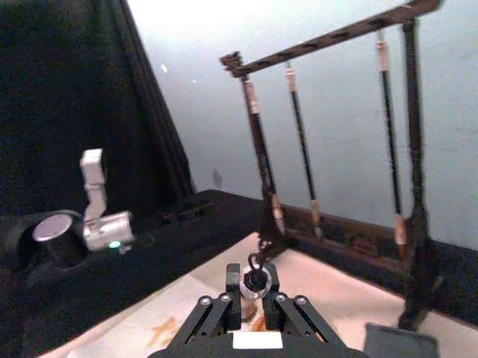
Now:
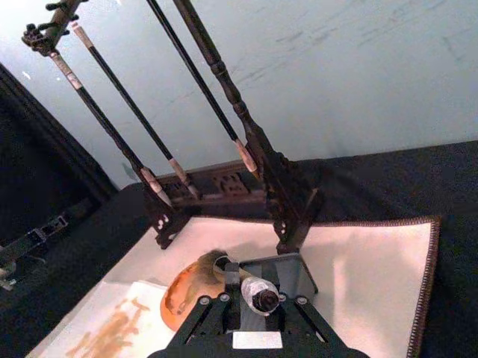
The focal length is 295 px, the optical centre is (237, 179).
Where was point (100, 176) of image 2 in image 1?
[186, 171]
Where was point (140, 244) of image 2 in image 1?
[231, 253]
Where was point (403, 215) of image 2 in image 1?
out of view
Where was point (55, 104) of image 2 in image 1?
[179, 99]
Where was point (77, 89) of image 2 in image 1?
[251, 114]
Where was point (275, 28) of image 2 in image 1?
[448, 121]
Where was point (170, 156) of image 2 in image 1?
[314, 197]
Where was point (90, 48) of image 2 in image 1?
[292, 92]
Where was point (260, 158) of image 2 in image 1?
[416, 237]
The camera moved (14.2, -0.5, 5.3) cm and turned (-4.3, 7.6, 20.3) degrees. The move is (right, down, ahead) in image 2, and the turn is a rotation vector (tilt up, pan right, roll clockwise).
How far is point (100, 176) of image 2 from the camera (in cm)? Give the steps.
Same point in image 1: (186, 171)
Lens distortion: small
Corrected for the turn = (186, 171) rotated by (4.3, -7.6, -20.3) degrees = (142, 174)
Shift in x = 142 − 100 = 42 px
Pixels from centre = 142 − 237 = -95 px
Depth = (focal length × move right − pixels from centre × move ahead) ÷ shift = (295 × 14.2 − (-95) × 5.3) ÷ 42 = (4189 − (-503.5)) ÷ 42 = 4692.5 ÷ 42 = 111.7 cm
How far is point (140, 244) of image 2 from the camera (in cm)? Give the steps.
Same point in image 1: (231, 253)
Lens distortion: small
Corrected for the turn = (231, 253) rotated by (4.3, -7.6, -20.3) degrees = (215, 235)
Shift in x = 215 − 140 = 75 px
Pixels from centre = 215 − 237 = -22 px
Depth = (focal length × move right − pixels from centre × move ahead) ÷ shift = (295 × 14.2 − (-22) × 5.3) ÷ 75 = (4189 − (-116.6)) ÷ 75 = 4305.6 ÷ 75 = 57.4 cm
